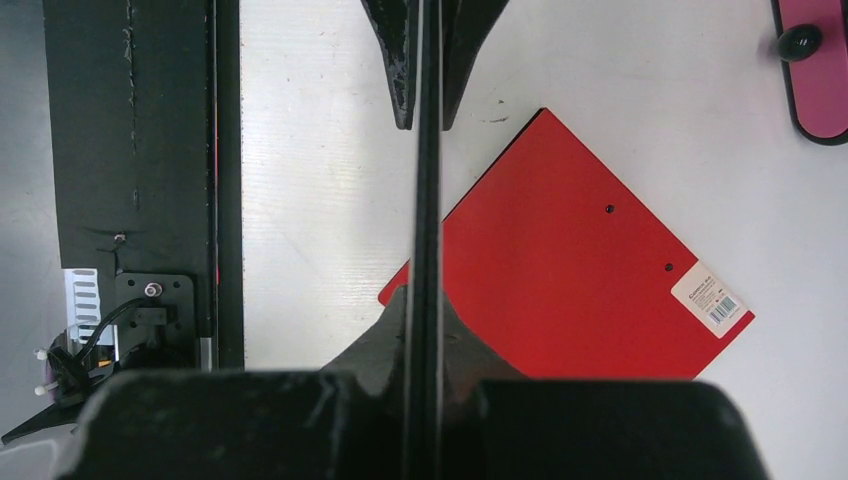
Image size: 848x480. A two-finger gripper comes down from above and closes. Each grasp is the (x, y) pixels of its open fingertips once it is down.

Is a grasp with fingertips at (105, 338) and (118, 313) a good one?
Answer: No

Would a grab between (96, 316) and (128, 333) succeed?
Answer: Yes

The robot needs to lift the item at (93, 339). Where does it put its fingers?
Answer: [[98, 316], [124, 335]]

